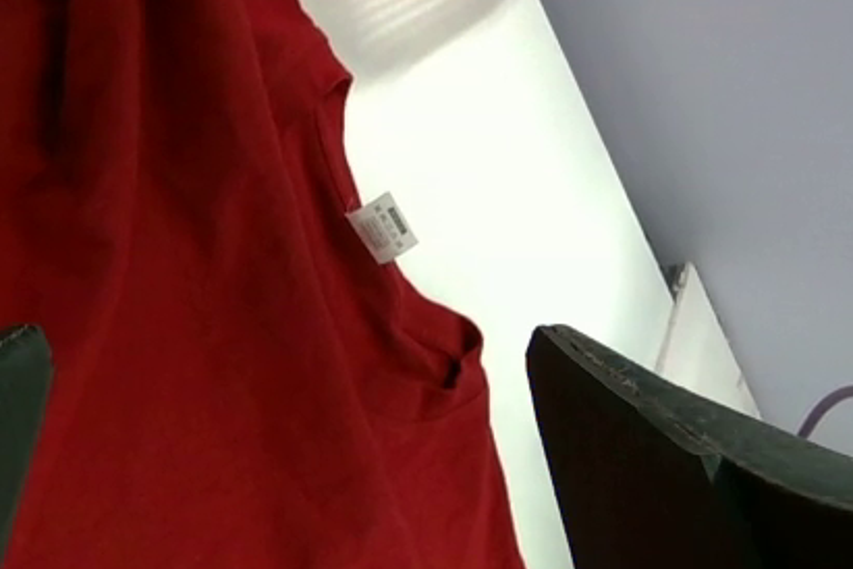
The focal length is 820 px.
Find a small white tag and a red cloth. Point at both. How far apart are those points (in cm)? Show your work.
Small white tag: pixel (378, 223), depth ≈ 33.4 cm
Red cloth: pixel (88, 146), depth ≈ 24.1 cm
Difference in the image plane ≈ 9.5 cm
Depth difference = 33.4 - 24.1 = 9.3 cm
Straight-line distance = √(difference in the image plane² + depth difference²) = √(9.5² + 9.3²) = 13.3 cm
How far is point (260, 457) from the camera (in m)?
0.28
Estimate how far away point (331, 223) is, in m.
0.34
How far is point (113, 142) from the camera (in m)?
0.24
